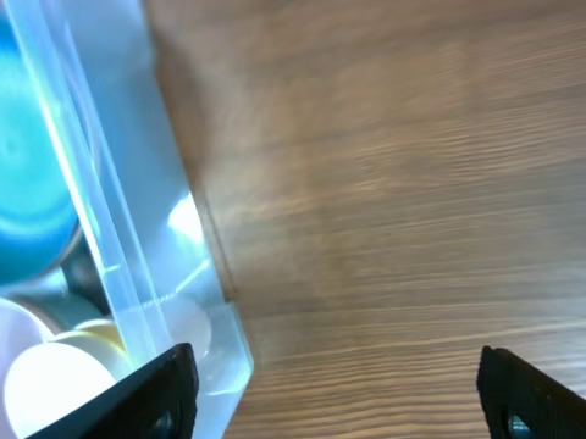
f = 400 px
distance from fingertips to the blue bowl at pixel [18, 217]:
35.8 cm
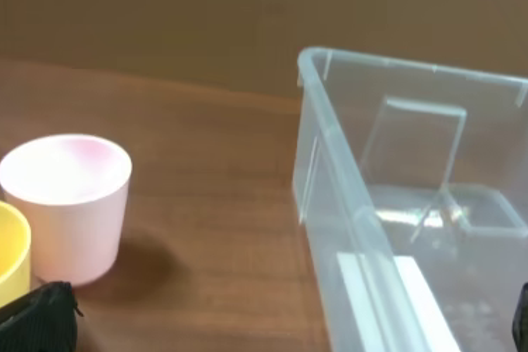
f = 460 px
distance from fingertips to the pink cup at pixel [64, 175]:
27.9 cm
